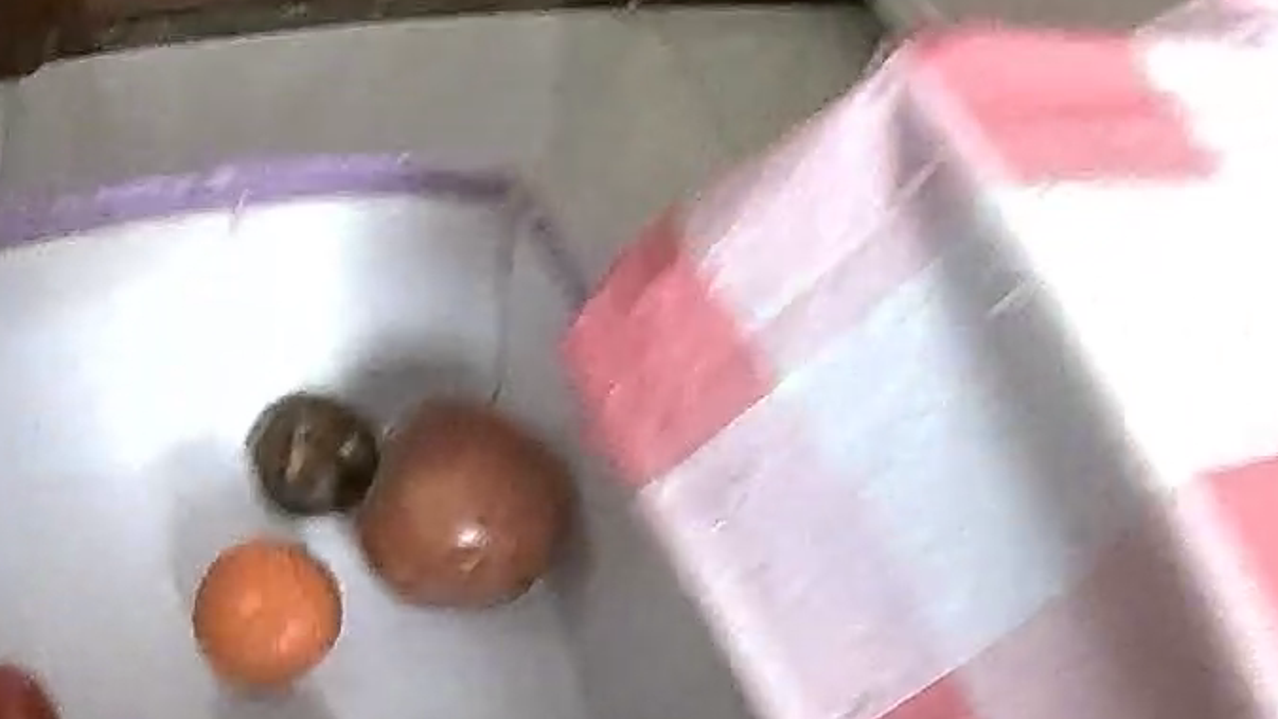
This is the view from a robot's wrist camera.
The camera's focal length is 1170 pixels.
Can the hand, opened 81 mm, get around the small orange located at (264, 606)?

Yes

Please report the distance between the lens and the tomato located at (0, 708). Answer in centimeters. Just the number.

34.3

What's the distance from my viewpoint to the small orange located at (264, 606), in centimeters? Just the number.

35.9

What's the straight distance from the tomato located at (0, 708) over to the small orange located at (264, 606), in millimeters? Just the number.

92

